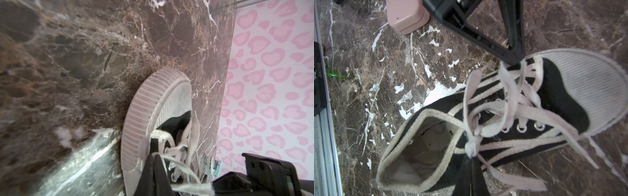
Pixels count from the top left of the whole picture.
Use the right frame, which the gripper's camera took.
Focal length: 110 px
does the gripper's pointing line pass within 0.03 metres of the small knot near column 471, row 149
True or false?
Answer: True
